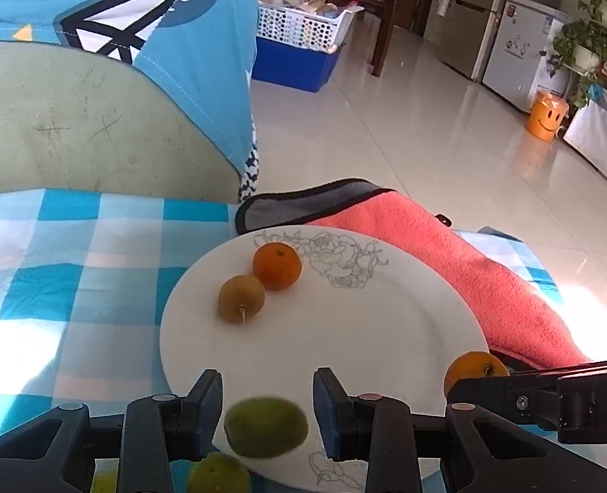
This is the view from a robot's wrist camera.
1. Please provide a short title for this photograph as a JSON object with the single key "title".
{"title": "A Gripper Above a Tabletop in a Sunlit Room"}
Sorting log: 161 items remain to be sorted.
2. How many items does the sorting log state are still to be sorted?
The log states that 161 items are still to be sorted.
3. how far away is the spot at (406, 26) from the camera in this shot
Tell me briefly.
Depth: 157.2 inches.
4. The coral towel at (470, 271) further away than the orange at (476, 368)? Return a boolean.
True
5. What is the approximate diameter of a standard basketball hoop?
A standard basketball hoop has an inner diameter of about 46 centimetres, or 18 inches.
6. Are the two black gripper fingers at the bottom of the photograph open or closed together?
The two gripper fingers are open, with a clear gap between them.
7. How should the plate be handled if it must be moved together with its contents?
It should be kept level and moved slowly so that the items on it do not roll off.
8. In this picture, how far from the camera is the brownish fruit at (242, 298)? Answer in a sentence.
The brownish fruit at (242, 298) sits about 9.7 inches away.
